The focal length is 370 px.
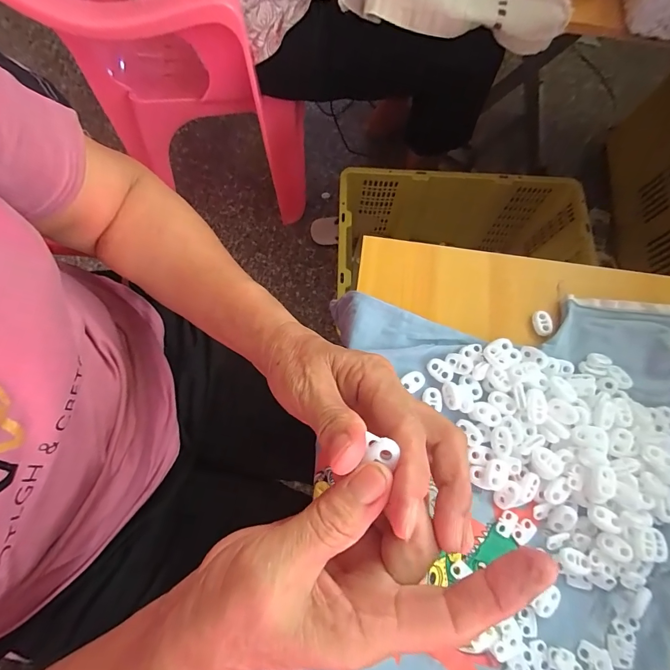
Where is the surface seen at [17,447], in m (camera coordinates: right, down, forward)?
(-0.189, 0.067, 0.221)

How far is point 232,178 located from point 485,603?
1060mm

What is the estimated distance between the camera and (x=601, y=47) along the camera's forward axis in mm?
1093

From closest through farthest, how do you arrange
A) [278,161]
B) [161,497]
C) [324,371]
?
[324,371] → [161,497] → [278,161]

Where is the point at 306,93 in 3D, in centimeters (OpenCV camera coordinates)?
(-5.0, -42.2, 64.9)

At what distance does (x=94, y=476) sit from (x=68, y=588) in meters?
0.128

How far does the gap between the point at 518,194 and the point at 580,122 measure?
600 millimetres

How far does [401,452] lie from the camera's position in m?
0.166

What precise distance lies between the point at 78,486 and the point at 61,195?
0.703 ft

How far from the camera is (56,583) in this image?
1.019 ft

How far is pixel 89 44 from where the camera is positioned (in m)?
0.644

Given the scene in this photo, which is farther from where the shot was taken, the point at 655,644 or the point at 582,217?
the point at 582,217

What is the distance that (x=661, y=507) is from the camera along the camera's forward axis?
0.273 metres

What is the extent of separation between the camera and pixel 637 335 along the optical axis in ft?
1.045

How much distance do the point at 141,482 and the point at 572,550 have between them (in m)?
0.368

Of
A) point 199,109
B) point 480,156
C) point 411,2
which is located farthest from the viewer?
point 480,156

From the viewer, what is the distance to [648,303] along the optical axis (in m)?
0.331

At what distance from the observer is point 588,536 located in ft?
0.894

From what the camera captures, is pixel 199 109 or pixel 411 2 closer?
pixel 411 2

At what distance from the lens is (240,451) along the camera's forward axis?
401mm

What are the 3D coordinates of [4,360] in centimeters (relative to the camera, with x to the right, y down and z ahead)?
(-18.8, 1.5, 21.1)

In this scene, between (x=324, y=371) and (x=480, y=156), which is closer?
(x=324, y=371)
